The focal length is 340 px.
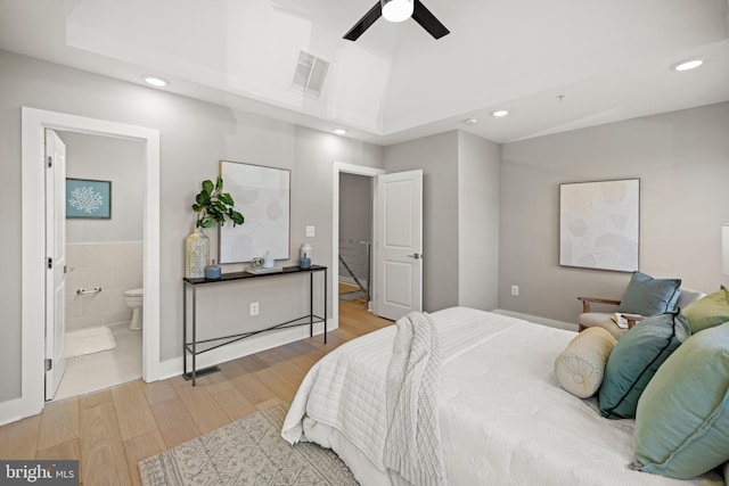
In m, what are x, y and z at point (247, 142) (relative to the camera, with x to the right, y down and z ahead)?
(-1.14, -0.98, 3.32)

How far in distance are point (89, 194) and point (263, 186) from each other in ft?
7.88

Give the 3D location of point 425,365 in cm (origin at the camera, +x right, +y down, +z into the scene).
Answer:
(28, 57, 158)

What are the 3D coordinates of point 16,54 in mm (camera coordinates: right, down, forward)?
(-2288, -1243, 2230)

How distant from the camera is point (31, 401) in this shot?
7.51 ft

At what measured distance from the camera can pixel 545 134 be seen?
13.2ft

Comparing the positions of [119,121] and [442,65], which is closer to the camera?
[119,121]

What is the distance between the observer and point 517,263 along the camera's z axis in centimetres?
437

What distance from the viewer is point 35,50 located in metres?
2.21

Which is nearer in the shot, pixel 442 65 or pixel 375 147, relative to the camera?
pixel 442 65

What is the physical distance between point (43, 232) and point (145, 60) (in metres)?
1.38

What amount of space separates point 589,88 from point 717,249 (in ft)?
6.26

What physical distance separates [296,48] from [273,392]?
2.82 m

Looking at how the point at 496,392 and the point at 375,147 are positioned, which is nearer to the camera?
the point at 496,392

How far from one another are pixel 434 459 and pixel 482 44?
2979 millimetres

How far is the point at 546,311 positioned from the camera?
4125mm

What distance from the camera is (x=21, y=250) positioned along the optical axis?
2.26 metres

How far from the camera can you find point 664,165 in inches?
130

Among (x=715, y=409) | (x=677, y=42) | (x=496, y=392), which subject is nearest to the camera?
(x=715, y=409)

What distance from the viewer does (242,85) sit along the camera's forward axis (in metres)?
2.88

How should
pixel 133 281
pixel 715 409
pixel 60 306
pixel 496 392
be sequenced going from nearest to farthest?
pixel 715 409 < pixel 496 392 < pixel 60 306 < pixel 133 281

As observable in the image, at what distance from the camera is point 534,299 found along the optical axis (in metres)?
4.22

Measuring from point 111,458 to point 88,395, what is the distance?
3.02 feet
